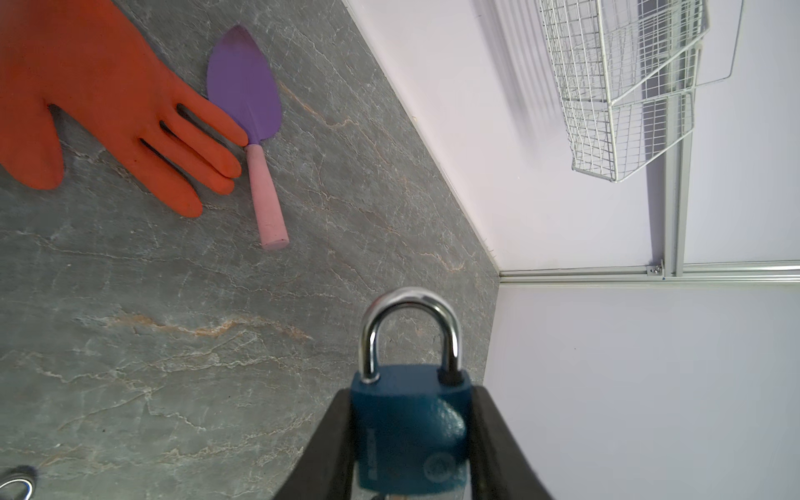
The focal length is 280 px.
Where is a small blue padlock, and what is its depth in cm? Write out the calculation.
Location: (412, 401)
Edge pixels: (351, 390), (470, 390)
Span in the image = 470 - 351 = 119 px
True span ≈ 3.6 cm
Depth = focal length * true span / span in the image = 280 * 3.6 / 119 = 8.5 cm
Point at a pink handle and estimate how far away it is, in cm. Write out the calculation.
Location: (265, 196)
Edge pixels: (254, 144), (276, 249)
Span in the image = sqrt((276 - 254)^2 + (249 - 144)^2) = 107 px
True span ≈ 10.5 cm
Depth = focal length * true span / span in the image = 280 * 10.5 / 107 = 27.5 cm
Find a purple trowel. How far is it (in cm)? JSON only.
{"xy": [243, 89], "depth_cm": 29.0}
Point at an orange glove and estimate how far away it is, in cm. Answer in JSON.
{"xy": [79, 61], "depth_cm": 19.4}
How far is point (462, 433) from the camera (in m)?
0.08
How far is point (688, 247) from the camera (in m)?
0.59
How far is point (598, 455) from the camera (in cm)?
55.5
